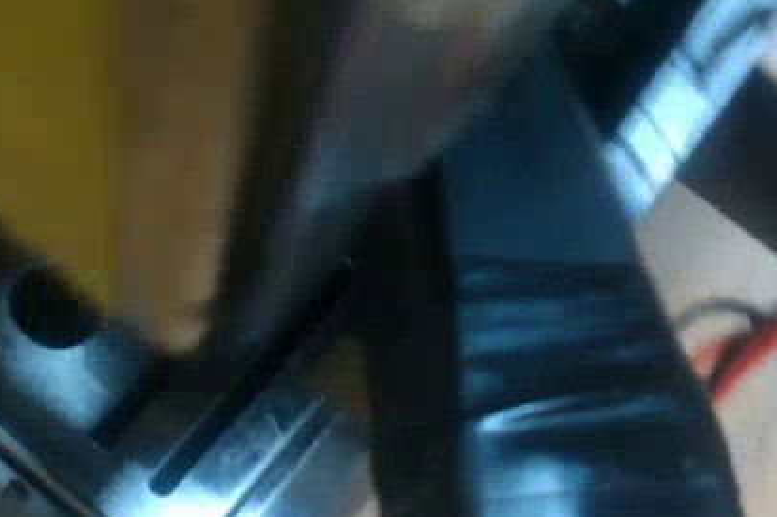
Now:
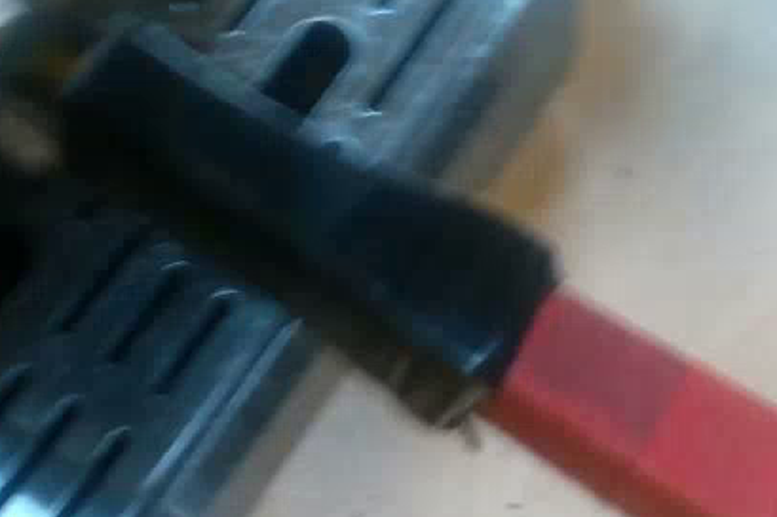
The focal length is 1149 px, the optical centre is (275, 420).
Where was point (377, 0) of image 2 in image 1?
out of view
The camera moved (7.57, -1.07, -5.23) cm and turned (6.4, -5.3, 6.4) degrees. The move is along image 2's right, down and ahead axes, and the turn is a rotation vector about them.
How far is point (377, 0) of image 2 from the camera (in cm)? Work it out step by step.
Match in image 1: out of view, so can't triangulate
Depth by eye ≈ 35.3 cm
